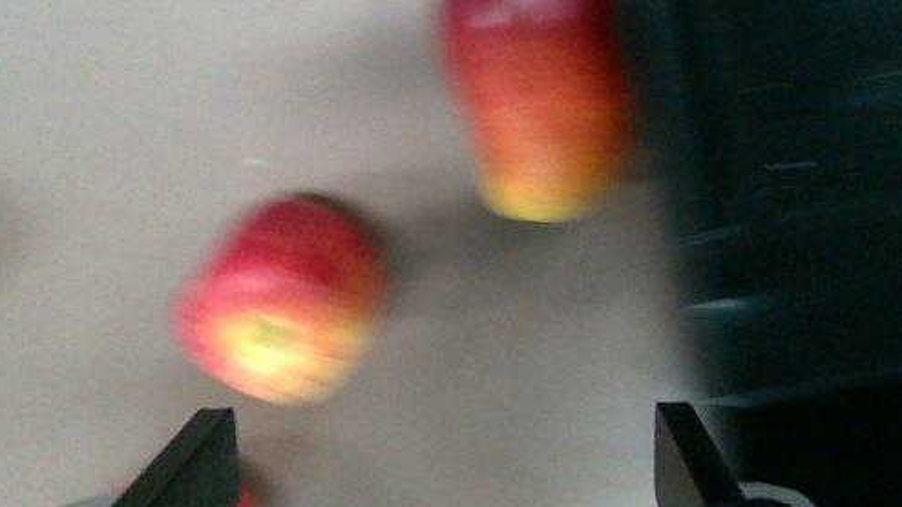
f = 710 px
**If y counts upward from the bottom of the image, does max(y of the red-yellow apple at x=280, y=294, y of the mango at x=535, y=55) equal the y of the red-yellow apple at x=280, y=294? Return JSON.**
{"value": "no"}

**After turning the picture upside down, would the red-yellow apple at x=280, y=294 end up nearer the bottom edge than the mango at x=535, y=55? Return JSON.**
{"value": "no"}

